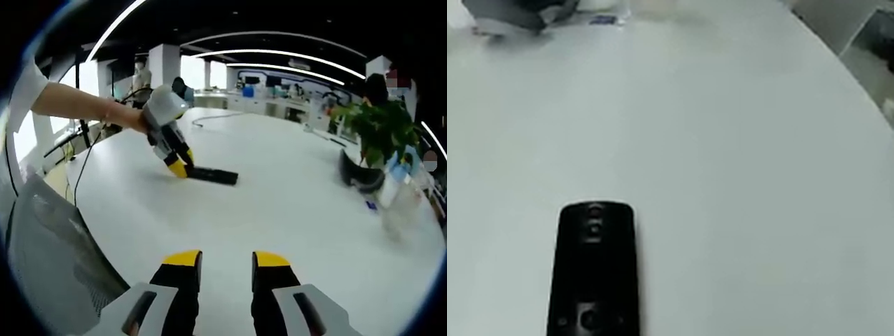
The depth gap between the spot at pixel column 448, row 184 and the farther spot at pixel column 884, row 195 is sixty-two millimetres.
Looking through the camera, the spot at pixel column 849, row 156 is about two hundred eighty-five millimetres away.
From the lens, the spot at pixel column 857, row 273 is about one hundred eighty-five millimetres away.
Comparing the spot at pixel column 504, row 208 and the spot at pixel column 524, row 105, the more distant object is the spot at pixel column 524, row 105.
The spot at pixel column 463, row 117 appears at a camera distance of two hundred fifty-four millimetres.
